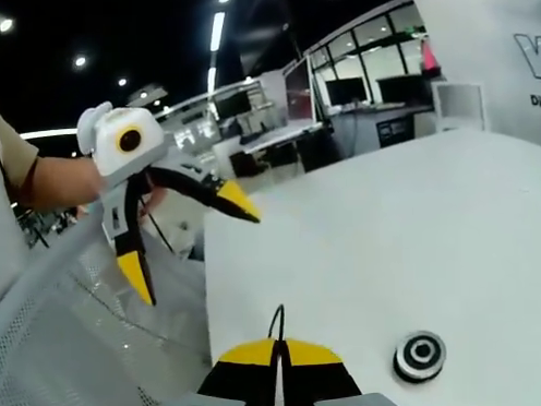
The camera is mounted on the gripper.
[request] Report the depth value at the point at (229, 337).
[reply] Roughly 213 mm from the viewpoint.
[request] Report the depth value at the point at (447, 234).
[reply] Roughly 244 mm from the viewpoint.
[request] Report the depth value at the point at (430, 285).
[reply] Roughly 188 mm from the viewpoint.
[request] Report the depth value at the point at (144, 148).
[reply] Roughly 194 mm from the viewpoint.
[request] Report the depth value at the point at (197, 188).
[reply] Roughly 214 mm from the viewpoint.
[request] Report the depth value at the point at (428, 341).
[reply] Roughly 122 mm from the viewpoint.
